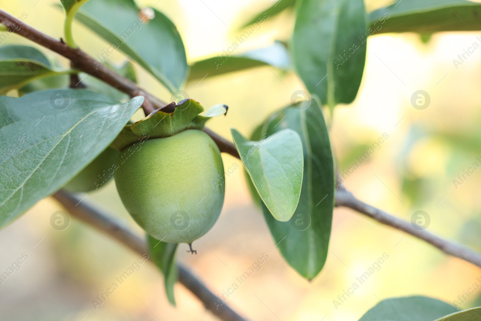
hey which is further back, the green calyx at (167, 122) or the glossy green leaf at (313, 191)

the glossy green leaf

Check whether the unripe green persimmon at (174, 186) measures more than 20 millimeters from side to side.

yes

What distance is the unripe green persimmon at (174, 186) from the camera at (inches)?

approximately 7.4 inches

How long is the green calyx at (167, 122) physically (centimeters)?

approximately 4.9 centimeters

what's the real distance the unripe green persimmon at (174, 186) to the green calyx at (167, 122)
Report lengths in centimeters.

approximately 2.6 centimeters

